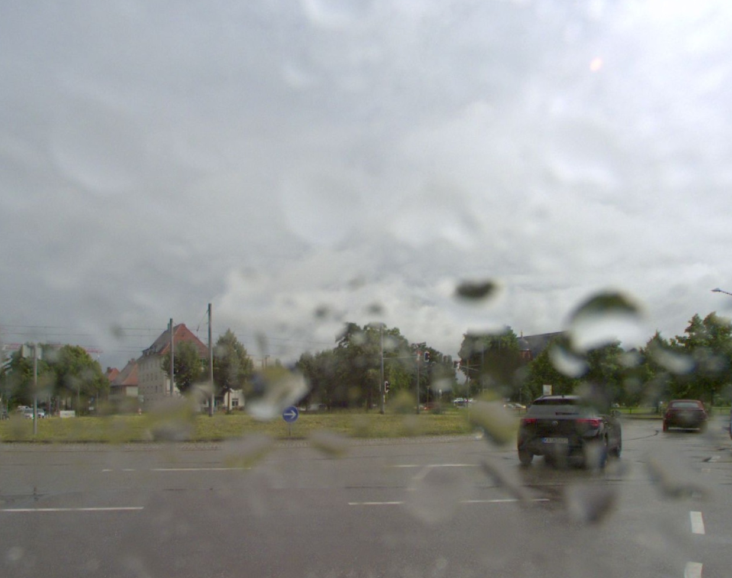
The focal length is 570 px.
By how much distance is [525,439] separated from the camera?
1255 centimetres

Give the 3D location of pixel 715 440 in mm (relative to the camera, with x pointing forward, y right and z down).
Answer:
(20406, 11624, 5151)

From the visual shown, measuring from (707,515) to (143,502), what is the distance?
747 centimetres

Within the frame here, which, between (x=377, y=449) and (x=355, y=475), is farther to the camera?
(x=377, y=449)

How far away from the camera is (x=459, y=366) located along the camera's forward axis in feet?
218

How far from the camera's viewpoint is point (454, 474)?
1095 cm

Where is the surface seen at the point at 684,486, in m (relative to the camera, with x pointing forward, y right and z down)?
(10.13, 5.38, 3.35)

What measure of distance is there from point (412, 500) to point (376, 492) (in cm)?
82

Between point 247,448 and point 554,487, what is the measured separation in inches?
362

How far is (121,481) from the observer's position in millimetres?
9436

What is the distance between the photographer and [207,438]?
57.7 ft

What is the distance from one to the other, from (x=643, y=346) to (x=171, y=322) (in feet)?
168

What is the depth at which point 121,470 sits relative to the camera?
440 inches

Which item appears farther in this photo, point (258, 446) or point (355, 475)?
point (258, 446)

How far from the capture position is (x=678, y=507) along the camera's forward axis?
26.6 feet

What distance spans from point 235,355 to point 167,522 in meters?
73.1

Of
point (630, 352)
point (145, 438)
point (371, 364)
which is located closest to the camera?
point (145, 438)

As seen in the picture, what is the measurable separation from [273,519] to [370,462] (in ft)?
20.3

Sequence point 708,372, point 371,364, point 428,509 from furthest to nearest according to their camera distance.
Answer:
point 371,364
point 708,372
point 428,509

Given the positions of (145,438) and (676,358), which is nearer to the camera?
(145,438)

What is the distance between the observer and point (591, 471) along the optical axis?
11.8 metres

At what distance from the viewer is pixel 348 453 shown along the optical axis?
573 inches

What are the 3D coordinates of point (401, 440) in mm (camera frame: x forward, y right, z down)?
(18627, 1110, 4890)
